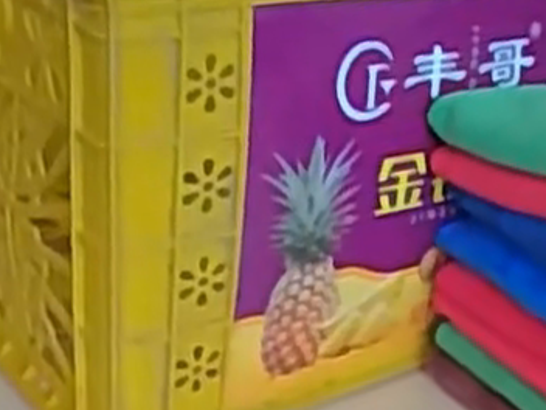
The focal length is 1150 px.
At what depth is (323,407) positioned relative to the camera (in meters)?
0.795

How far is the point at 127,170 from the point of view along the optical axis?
65.9 centimetres

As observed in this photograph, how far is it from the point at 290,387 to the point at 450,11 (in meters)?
0.275

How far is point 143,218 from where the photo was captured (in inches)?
26.43

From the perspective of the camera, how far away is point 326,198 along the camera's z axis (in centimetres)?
73.1

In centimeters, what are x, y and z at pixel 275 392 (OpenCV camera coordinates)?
(0.3, 12.4, 78.3)

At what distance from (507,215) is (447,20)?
0.141 metres

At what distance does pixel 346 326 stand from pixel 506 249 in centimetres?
12.6

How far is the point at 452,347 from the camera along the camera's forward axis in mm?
810

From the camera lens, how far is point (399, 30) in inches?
28.82

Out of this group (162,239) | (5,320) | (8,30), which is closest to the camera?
(162,239)

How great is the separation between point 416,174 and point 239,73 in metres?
0.168

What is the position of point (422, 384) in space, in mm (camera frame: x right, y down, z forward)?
(108, 129, 833)

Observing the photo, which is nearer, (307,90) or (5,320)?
(307,90)

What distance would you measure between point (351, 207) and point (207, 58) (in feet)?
0.511

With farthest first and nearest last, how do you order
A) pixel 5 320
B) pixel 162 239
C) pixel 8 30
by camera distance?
pixel 5 320 → pixel 8 30 → pixel 162 239

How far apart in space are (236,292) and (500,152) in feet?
0.598

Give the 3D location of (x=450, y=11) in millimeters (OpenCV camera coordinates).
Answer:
(120, -131, 769)

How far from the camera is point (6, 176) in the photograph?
77.2 centimetres

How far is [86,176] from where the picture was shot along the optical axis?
2.230 ft

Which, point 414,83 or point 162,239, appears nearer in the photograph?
point 162,239

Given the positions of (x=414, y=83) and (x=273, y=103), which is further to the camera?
(x=414, y=83)

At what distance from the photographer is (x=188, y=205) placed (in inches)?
26.55
